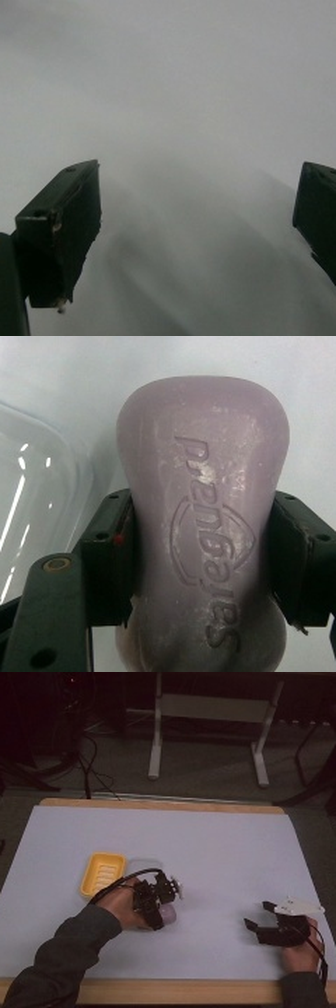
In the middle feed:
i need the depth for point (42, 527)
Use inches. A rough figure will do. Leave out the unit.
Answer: 6
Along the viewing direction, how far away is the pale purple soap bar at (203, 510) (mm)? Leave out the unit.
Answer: 74
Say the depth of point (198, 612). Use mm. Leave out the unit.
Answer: 74
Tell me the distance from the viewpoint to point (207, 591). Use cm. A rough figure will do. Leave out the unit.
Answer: 7
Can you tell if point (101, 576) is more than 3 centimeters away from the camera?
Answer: yes
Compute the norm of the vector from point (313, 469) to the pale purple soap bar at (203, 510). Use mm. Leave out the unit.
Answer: 87
